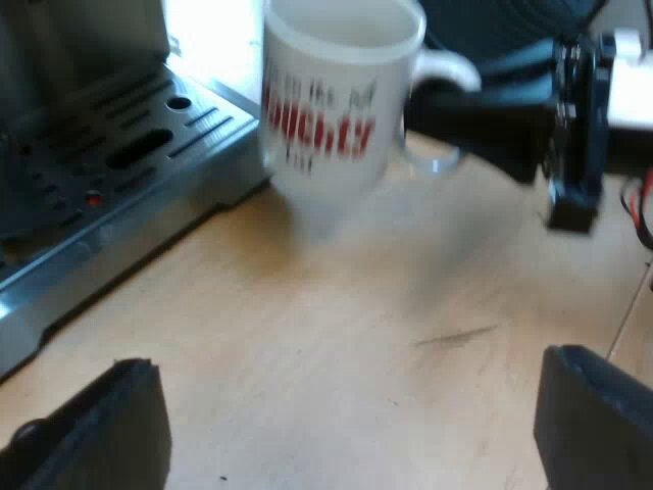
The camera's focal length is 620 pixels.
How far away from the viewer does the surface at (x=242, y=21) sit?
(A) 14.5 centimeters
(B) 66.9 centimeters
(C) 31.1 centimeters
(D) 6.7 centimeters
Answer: (B)
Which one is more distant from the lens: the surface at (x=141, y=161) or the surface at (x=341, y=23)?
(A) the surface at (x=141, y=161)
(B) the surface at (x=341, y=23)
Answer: (A)
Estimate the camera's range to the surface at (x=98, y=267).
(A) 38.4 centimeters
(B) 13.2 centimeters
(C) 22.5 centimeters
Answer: (A)
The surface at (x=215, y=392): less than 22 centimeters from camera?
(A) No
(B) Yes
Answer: (A)
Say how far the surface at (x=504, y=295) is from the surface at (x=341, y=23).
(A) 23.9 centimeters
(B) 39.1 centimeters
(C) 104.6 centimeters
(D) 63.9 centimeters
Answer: (A)
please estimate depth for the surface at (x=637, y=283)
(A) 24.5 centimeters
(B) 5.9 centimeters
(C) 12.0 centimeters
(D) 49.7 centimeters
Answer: (D)
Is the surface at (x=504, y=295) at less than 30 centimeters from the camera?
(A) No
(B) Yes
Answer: (A)
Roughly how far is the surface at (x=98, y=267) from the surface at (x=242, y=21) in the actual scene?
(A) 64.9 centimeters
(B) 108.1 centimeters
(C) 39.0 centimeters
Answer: (C)
